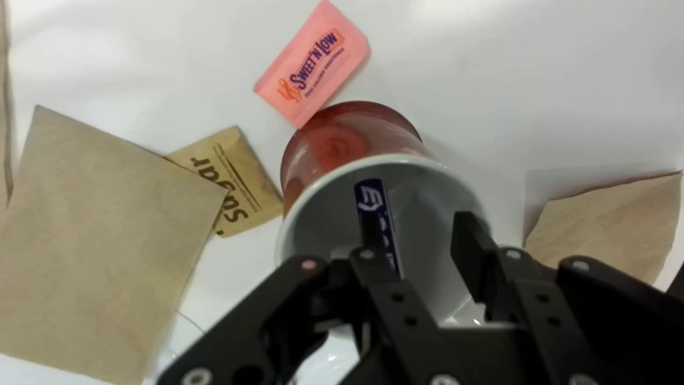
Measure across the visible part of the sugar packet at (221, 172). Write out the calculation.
Real span: about 6.3 cm
Edge pixels: (202, 139), (254, 227)
Span in pixels = sqrt((254 - 202)^2 + (227 - 139)^2) = 102 px
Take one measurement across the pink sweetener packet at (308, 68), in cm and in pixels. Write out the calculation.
Real span: about 6.0 cm
Edge pixels: (274, 108), (351, 21)
Span in pixels = sqrt((351 - 274)^2 + (108 - 21)^2) = 116 px
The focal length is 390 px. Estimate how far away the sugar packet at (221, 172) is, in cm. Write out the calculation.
Distance from the camera = focal length * real span / span in pixels = 390 * 6.3 / 102 = 24.1 cm
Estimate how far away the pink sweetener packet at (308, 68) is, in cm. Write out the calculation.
Distance from the camera = focal length * real span / span in pixels = 390 * 6.0 / 116 = 20.2 cm
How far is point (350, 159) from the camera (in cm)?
15.3
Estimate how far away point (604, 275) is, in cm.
11.4
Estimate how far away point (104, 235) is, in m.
0.238
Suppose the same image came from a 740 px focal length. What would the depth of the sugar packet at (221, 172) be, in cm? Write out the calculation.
Distance from the camera = focal length * real span / span in pixels = 740 * 6.3 / 102 = 45.7 cm
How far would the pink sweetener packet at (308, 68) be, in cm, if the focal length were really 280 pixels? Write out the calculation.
Distance from the camera = focal length * real span / span in pixels = 280 * 6.0 / 116 = 14.5 cm
